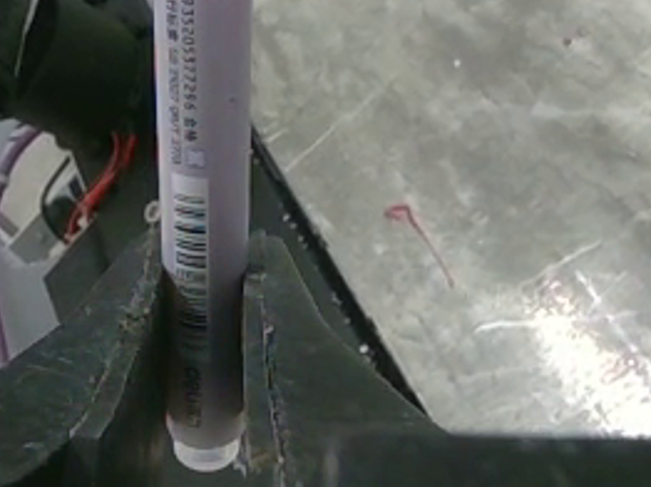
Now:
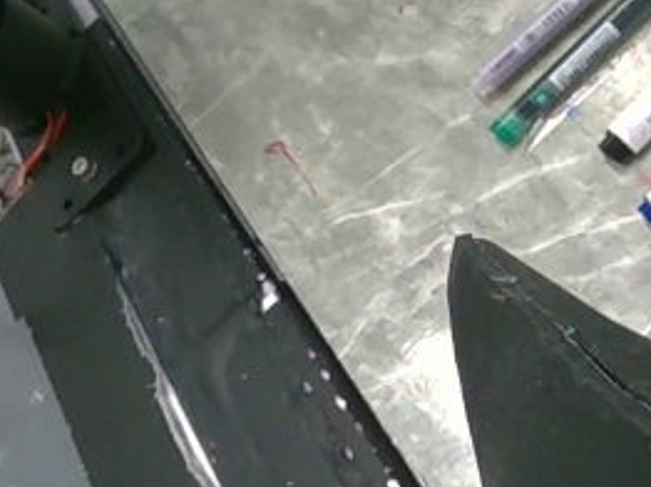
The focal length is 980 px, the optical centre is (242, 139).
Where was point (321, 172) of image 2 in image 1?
[461, 256]
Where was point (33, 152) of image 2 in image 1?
[98, 182]
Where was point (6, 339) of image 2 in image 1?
hidden
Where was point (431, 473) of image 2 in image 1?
out of view
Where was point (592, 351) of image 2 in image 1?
on the gripper
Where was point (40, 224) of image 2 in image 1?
[109, 270]
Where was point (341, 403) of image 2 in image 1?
out of view
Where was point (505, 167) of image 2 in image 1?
out of view
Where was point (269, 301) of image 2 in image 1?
hidden
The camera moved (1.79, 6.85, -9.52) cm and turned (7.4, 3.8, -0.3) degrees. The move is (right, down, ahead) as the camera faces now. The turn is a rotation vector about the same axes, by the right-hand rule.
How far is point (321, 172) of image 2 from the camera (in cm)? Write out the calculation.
In image 1: (461, 256)
Lens distortion: small
Without the rotation = (461, 256) rotated by (-7.4, -3.8, 0.3) degrees = (397, 386)
Shift in y = 386 - 172 = 214 px
Pixels from centre = 386 - 139 = 247 px
Depth = (focal length * move down - pixels from centre * move ahead) / shift = (980 * 6.85 - 247 * (-9.52)) / 214 = (6713 - (-2351.44)) / 214 = 9064.44 / 214 = 42.4 cm
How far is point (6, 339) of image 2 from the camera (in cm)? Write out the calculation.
In image 1: hidden, so can't triangulate
Estimated depth ~ 49.9 cm
